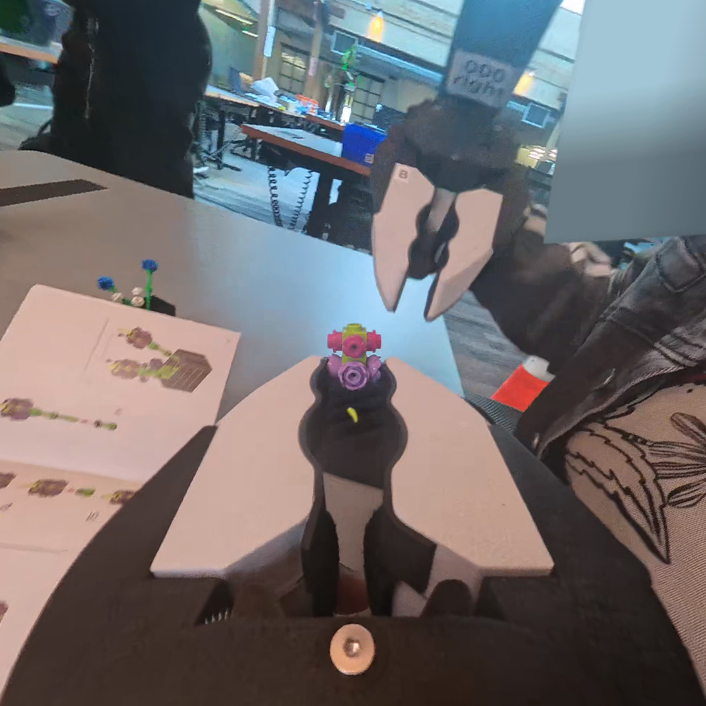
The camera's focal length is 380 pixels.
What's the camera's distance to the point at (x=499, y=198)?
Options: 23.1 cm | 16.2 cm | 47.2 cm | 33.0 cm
23.1 cm
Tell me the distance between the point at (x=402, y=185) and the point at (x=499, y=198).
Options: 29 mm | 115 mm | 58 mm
58 mm
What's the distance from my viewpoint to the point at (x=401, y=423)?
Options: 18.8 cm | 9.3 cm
9.3 cm
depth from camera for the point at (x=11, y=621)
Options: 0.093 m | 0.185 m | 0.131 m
0.131 m
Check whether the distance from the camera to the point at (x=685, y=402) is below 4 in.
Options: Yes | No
No
